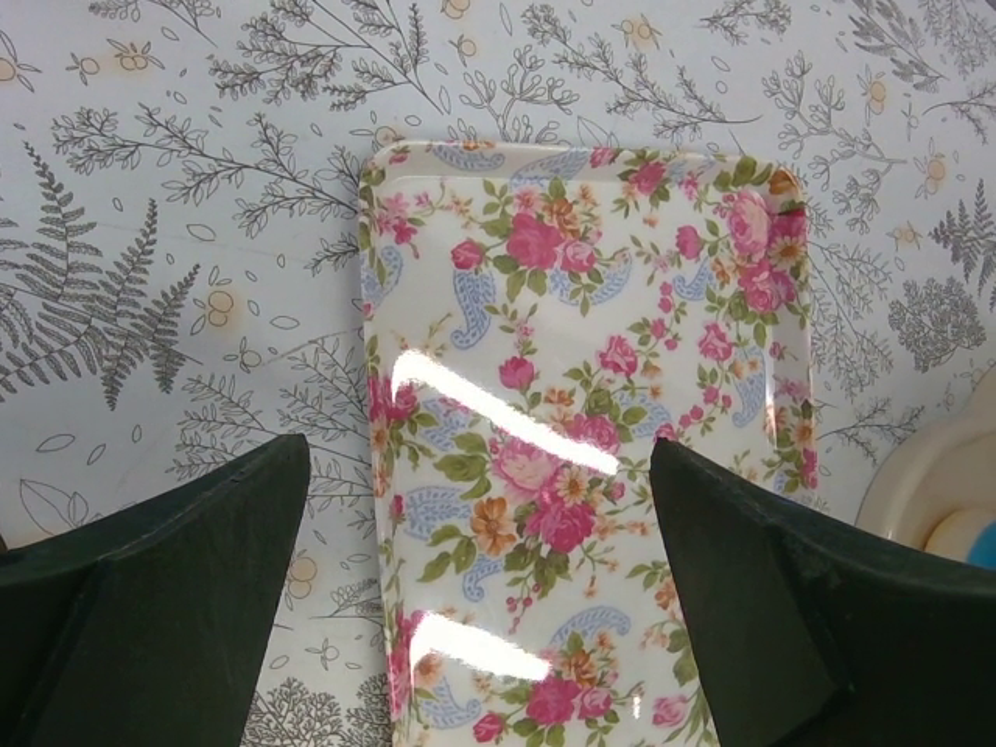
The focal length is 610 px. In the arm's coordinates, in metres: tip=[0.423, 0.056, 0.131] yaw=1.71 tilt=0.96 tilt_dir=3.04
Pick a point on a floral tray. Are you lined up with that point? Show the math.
Floral tray: at (571, 307)
Spot straight below the gripper: (399, 433)
Gap right in the image ~ 0.075 m
Gap up in the image ~ 0.055 m
Image right, in the arm's axes = (cos(yaw), sin(yaw)) = (cos(1.71), sin(1.71)) = (-0.139, 0.990)
Image up, in the arm's axes = (-sin(yaw), cos(yaw)) = (-0.990, -0.139)
Move = gap right * image right + gap up * image up = 0.075 * (-0.139, 0.990) + 0.055 * (-0.990, -0.139) = (-0.065, 0.067) m
Target = tip + move = (0.423, 0.056) + (-0.065, 0.067) = (0.358, 0.123) m
Distance to move = sqrt((-0.065)**2 + 0.067**2) = 0.093 m
Lined up (within 0.02 m)? 0.093 >= 0.02, so no
